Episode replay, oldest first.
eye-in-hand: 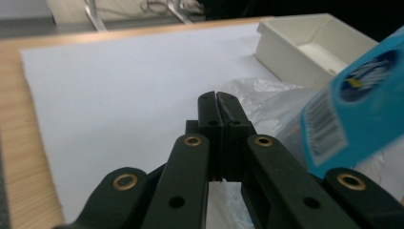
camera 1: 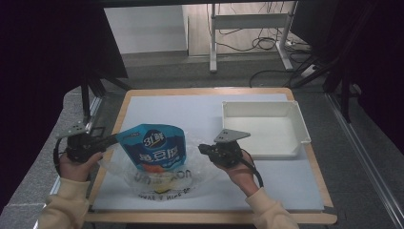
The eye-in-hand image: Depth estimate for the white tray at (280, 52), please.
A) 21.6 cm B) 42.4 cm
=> B)
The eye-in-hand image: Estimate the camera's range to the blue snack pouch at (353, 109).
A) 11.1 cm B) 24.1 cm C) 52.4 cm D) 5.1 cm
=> A)
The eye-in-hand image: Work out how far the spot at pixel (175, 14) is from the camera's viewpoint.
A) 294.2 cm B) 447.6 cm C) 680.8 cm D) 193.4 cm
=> D)
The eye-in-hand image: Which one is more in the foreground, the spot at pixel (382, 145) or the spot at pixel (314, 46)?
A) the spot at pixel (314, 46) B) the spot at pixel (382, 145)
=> B)
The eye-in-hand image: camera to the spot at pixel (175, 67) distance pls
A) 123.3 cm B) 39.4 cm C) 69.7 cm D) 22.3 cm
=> B)
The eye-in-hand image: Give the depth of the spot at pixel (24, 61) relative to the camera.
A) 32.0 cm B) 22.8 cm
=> A)
